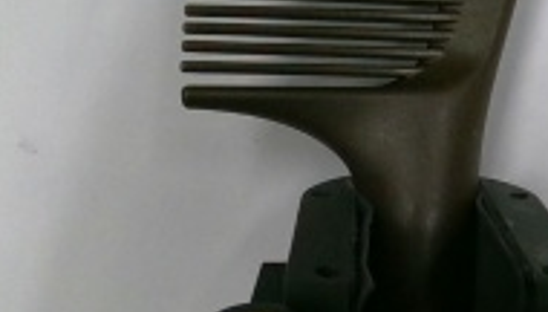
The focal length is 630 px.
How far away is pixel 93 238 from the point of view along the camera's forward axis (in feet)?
0.404

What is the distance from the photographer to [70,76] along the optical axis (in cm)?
12.1

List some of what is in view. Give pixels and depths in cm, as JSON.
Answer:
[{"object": "comb", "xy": [416, 160], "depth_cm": 8.6}]

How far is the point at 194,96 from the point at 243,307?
3.1 cm

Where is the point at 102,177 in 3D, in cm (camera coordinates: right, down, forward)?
(-3.1, 0.4, 12.2)

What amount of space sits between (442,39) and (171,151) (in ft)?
0.179

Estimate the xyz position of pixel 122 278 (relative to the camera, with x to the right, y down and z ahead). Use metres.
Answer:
(-0.028, 0.024, 0.123)

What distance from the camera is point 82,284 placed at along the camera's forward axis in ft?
0.410

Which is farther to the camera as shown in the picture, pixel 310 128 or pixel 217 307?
pixel 217 307

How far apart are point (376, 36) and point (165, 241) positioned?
0.058 meters

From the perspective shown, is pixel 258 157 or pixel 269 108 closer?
pixel 269 108

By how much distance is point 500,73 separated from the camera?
0.103 metres

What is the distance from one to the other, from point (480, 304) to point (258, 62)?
0.153 ft

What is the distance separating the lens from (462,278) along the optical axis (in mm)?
87

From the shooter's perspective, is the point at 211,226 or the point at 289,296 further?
the point at 211,226

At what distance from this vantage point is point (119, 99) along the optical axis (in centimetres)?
11.9

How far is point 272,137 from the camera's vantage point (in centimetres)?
11.3

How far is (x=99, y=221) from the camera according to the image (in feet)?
0.402
